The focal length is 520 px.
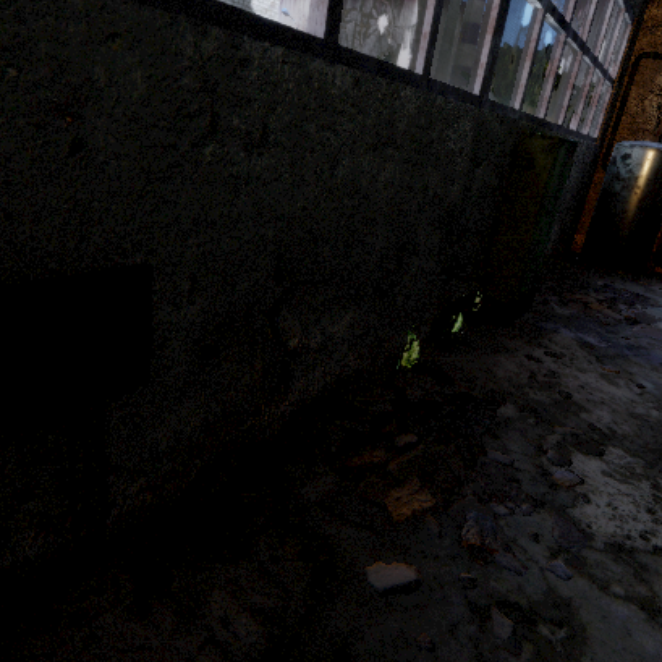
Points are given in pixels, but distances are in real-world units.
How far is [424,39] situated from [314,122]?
151 centimetres

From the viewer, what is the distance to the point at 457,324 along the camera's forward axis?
6516 millimetres

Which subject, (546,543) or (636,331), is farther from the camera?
(636,331)

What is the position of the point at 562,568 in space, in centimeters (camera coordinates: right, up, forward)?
(140, -143, 315)

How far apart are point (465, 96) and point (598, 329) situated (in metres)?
4.47

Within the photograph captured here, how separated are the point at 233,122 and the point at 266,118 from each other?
0.76 ft

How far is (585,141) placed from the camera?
10010 mm

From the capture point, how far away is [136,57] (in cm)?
194

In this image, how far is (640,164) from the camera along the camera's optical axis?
10667mm

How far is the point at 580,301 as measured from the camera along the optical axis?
8647mm

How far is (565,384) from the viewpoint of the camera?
18.4 ft

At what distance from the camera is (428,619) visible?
2.71 metres

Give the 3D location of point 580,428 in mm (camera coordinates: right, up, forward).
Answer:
(2298, -882, 4763)

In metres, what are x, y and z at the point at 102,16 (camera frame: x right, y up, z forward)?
(-0.80, 1.10, 1.79)

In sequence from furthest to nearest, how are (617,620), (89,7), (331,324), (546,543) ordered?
(331,324)
(546,543)
(617,620)
(89,7)

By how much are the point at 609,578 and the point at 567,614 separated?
1.57ft

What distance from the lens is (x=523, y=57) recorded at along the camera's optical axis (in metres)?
5.89

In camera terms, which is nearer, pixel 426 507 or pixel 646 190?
pixel 426 507

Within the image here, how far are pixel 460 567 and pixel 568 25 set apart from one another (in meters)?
6.93

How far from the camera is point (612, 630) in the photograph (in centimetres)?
280

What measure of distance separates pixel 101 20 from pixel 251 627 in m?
2.65

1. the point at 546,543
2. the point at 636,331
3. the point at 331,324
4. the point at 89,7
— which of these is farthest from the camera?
the point at 636,331

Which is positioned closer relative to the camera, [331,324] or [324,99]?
[324,99]
